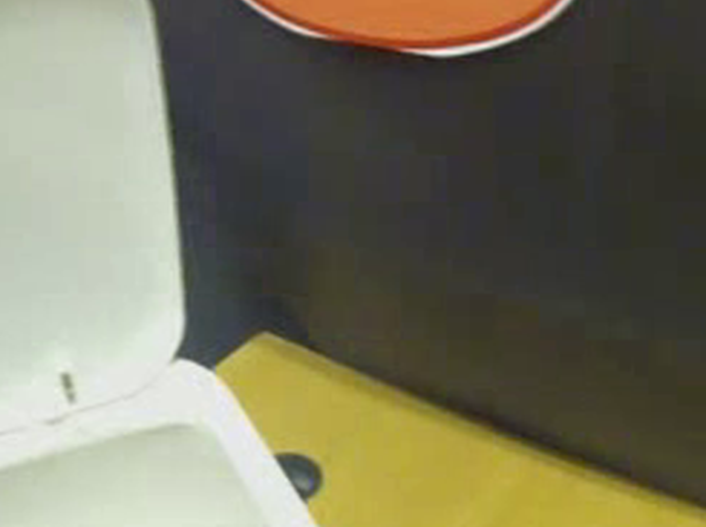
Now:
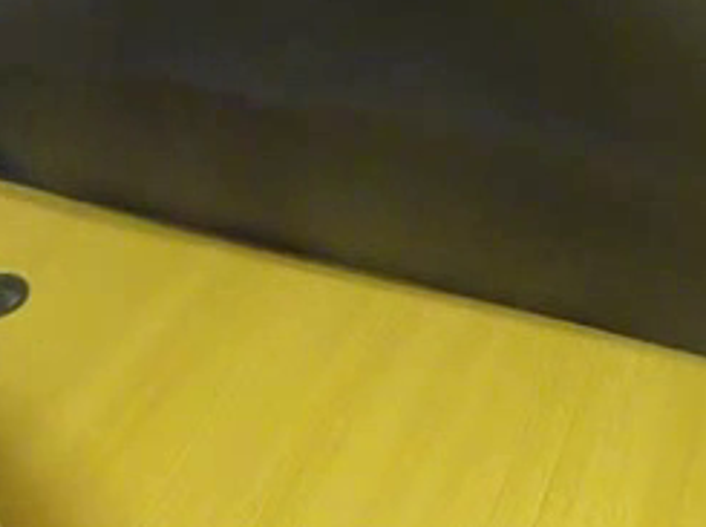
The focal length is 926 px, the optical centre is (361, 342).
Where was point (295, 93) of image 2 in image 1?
[656, 317]
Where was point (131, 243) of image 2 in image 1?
[432, 424]
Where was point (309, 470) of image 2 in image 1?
out of view
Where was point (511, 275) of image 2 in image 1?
out of view
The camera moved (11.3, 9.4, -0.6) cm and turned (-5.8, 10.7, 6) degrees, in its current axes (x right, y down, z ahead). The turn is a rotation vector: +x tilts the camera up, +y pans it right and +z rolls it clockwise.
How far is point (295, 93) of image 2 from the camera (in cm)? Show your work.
Same point in image 1: (656, 317)
Lens distortion: too large to triangulate
Depth by eye ~ 57.3 cm
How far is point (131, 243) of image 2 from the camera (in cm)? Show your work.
Same point in image 1: (432, 424)
Lens distortion: too large to triangulate
Depth by eye ~ 74.9 cm
